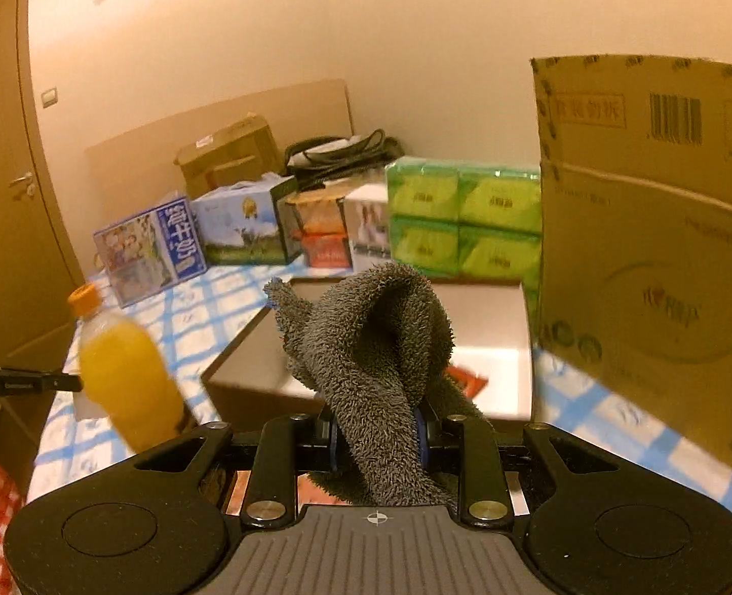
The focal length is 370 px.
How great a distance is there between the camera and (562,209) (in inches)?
15.58

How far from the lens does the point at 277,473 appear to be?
0.069 m

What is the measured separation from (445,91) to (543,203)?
0.992 metres

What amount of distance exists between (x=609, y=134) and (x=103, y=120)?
6.114ft

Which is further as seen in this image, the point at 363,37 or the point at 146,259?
the point at 363,37

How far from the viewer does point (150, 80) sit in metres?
1.322

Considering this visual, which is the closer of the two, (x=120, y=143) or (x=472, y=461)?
(x=472, y=461)

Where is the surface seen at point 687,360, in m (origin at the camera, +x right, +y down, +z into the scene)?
(0.336, 0.063, 0.287)

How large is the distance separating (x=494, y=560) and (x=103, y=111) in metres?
1.946

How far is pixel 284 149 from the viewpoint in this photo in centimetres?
172.4

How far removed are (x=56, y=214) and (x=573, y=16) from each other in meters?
2.114

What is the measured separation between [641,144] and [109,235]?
1080mm

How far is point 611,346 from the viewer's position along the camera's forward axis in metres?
0.391

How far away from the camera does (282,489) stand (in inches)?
2.48

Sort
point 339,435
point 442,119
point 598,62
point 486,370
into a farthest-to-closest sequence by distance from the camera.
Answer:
point 442,119 → point 486,370 → point 598,62 → point 339,435

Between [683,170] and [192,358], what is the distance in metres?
0.751

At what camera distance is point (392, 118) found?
1.529 metres

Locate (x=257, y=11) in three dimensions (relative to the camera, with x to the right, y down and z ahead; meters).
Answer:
(-0.538, -1.401, 1.410)

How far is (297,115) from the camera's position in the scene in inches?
66.92

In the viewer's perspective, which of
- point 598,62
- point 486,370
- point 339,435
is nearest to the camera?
point 339,435

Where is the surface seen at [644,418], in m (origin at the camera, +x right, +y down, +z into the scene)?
(0.335, 0.144, 0.349)

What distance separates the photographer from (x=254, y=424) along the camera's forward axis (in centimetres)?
37.3
